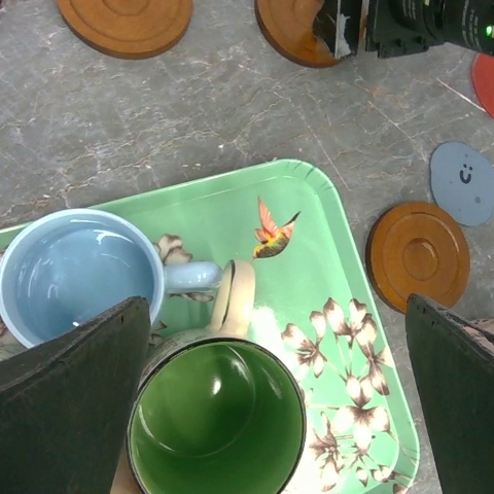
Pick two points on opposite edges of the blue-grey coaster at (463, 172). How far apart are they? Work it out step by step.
Physical span ≈ 8.5 cm
Opposite edges: (463, 144), (463, 224)
Span in the image = 224 - 144 = 80 px
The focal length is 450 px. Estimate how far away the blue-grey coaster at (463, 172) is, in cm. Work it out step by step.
Depth = focal length × physical span / span in the image = 450 × 8.5 / 80 = 47.8 cm
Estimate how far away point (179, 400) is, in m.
0.34
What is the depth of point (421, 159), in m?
0.45
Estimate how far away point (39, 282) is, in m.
0.31
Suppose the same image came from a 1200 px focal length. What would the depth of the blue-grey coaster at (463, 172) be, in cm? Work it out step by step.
Depth = focal length × physical span / span in the image = 1200 × 8.5 / 80 = 127.5 cm
